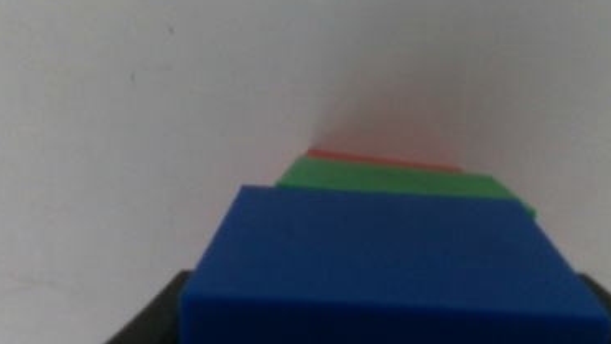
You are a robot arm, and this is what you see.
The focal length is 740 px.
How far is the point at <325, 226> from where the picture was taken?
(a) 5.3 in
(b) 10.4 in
a

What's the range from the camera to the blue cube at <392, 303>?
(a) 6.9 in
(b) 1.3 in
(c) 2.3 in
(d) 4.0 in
d

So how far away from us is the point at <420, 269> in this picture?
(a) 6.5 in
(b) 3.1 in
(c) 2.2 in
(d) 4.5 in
d

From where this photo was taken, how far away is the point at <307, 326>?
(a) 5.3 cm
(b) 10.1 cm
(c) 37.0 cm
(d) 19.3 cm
b

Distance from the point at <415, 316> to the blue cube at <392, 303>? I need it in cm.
0.4 cm

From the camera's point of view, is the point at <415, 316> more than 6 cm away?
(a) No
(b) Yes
b

